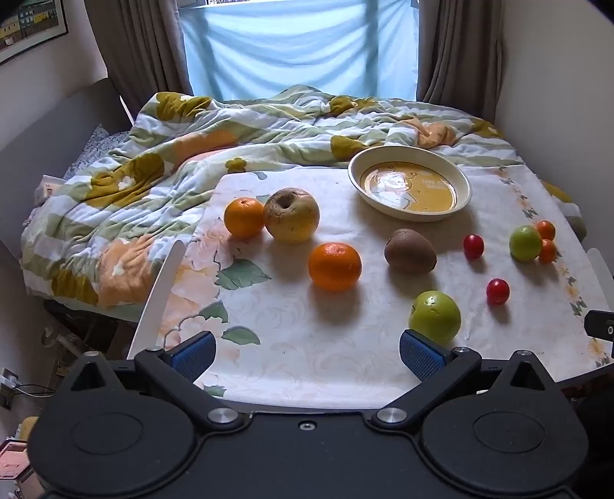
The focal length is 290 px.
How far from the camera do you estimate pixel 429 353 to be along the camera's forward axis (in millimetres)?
110

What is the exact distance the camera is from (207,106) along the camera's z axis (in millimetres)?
921

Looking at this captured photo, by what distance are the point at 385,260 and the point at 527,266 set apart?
21.4cm

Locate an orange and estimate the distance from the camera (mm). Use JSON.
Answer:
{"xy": [244, 217], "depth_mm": 352}

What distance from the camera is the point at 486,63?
951mm

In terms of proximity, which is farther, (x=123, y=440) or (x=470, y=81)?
(x=470, y=81)

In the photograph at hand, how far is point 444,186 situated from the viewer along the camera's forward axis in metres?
0.42

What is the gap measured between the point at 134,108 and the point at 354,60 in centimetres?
124.8

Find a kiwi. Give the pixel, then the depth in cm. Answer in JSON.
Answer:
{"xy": [411, 250], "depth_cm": 30.1}

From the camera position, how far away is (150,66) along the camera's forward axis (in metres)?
1.04

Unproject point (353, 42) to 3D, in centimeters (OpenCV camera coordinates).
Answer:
(24.4, -119.0, 114.6)

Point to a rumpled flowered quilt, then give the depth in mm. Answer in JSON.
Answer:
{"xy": [154, 161], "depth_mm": 848}

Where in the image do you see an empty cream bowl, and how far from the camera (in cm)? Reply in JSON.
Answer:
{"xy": [461, 180], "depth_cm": 39.6}

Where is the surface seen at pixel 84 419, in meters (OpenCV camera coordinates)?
(-0.055, 0.037, 0.047)

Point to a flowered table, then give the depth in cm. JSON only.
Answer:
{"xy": [307, 365], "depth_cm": 26.4}

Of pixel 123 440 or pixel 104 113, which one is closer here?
pixel 123 440

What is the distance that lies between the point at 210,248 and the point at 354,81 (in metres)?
1.43

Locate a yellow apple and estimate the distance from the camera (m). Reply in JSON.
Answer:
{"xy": [292, 215], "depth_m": 0.324}

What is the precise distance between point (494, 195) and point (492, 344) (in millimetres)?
288

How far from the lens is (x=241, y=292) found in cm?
32.4

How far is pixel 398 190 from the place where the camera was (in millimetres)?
416

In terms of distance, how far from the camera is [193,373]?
115mm

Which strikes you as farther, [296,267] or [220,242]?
[220,242]
